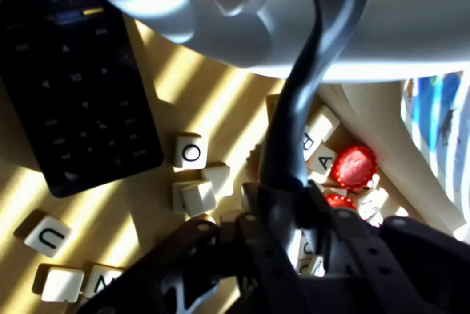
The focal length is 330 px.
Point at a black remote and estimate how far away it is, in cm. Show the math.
Location: (58, 39)
Edges: (11, 100), (135, 60)
Size in the image = √((135 - 11)² + (100 - 60)²) = 130 px
Actual size ≈ 5.3 cm
Depth = focal length · actual size / size in the image = 330 · 5.3 / 130 = 13.5 cm
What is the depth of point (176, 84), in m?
0.183
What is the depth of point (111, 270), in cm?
19.0
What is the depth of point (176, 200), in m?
0.194
